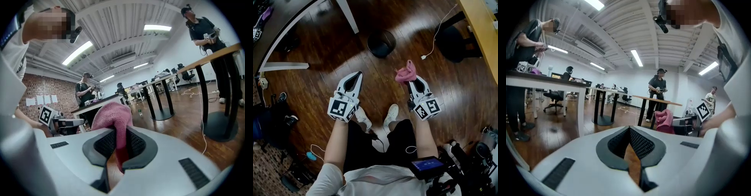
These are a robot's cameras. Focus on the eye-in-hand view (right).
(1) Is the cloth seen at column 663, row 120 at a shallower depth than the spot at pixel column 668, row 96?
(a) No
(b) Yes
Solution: (b) Yes
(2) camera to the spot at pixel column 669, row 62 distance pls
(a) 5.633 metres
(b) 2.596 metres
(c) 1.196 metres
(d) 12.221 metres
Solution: (b) 2.596 metres
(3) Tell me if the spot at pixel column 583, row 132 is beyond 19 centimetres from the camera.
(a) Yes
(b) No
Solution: (a) Yes
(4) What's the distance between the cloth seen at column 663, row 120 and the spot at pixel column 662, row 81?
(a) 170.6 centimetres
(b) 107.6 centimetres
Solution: (a) 170.6 centimetres
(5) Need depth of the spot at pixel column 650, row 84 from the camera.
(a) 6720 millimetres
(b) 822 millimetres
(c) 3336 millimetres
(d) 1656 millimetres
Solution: (d) 1656 millimetres
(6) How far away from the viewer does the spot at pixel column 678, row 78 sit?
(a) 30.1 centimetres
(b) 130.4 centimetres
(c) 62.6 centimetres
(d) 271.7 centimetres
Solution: (d) 271.7 centimetres
